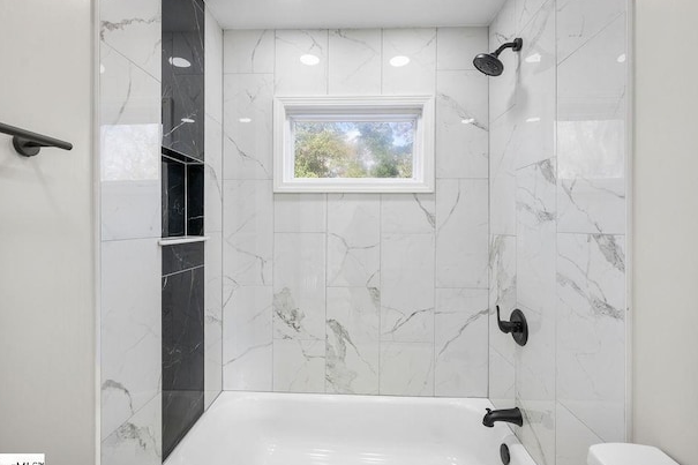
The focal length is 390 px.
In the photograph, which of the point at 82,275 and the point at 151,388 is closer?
the point at 82,275

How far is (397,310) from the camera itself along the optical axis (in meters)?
2.16

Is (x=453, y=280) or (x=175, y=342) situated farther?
(x=453, y=280)

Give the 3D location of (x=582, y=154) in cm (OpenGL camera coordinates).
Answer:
(73, 25, -122)

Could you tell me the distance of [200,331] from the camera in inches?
75.5

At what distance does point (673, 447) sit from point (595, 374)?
279 mm

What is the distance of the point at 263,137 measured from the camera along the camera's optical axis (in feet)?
7.12

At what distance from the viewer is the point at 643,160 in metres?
0.98

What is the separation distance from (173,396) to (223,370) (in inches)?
23.6

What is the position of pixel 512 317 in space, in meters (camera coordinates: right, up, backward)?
(0.74, -0.38, -1.75)

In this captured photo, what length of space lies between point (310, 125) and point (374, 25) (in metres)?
0.64

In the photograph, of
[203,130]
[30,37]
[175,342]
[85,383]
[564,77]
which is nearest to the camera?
[30,37]

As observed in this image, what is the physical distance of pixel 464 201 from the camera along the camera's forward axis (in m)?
2.14

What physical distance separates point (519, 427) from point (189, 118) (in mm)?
2021

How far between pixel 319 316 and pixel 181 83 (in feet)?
4.41

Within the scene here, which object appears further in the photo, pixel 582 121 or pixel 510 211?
pixel 510 211

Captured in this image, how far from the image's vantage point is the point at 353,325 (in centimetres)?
217

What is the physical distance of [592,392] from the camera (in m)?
1.17

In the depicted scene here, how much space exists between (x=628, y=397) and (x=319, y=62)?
6.56 feet

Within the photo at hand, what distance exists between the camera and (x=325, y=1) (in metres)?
1.89

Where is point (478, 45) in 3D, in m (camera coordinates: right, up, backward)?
(0.71, 1.03, -2.13)

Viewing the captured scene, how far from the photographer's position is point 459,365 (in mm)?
2157

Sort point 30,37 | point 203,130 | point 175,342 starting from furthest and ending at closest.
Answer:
point 203,130 → point 175,342 → point 30,37
